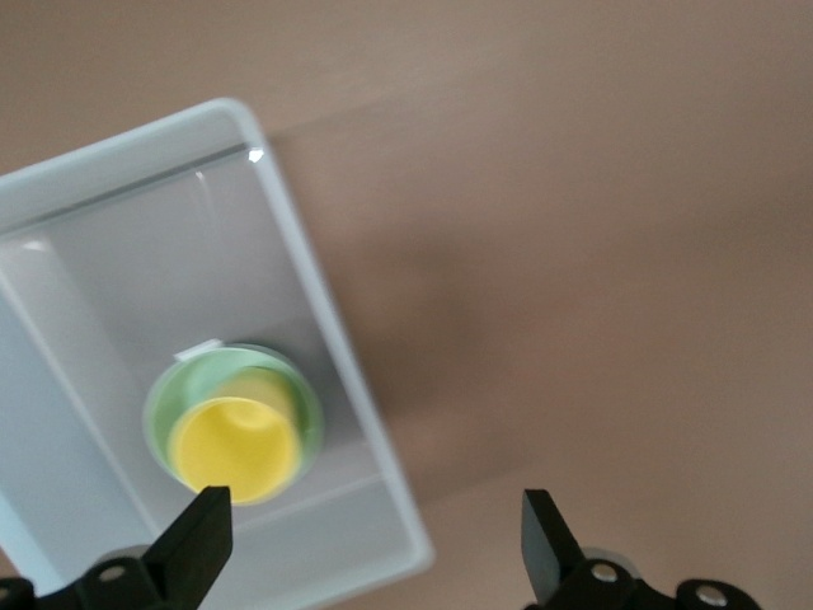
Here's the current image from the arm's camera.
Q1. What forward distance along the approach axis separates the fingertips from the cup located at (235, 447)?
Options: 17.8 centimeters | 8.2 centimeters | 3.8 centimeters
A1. 17.8 centimeters

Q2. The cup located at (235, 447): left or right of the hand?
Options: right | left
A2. left

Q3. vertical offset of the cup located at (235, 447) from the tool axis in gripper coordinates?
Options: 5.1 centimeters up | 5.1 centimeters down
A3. 5.1 centimeters down

